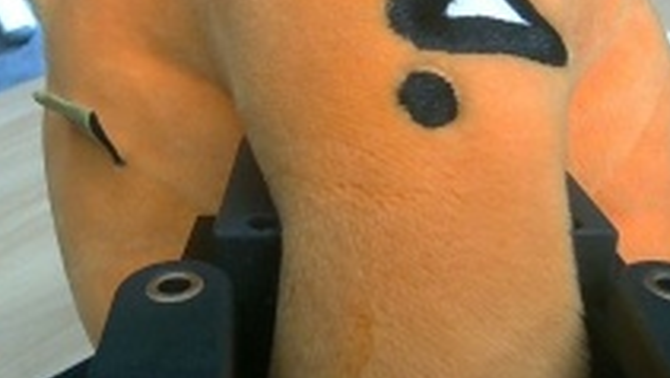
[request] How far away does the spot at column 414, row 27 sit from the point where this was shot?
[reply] Depth: 0.077 m.
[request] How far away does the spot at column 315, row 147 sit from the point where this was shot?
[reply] Depth: 0.077 m.
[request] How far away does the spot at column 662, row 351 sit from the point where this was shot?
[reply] Depth: 0.065 m.
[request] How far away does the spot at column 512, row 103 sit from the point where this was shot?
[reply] Depth: 0.077 m.
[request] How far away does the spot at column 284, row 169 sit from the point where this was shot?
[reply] Depth: 0.080 m.
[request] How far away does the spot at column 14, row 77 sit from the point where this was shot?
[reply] Depth: 1.430 m.
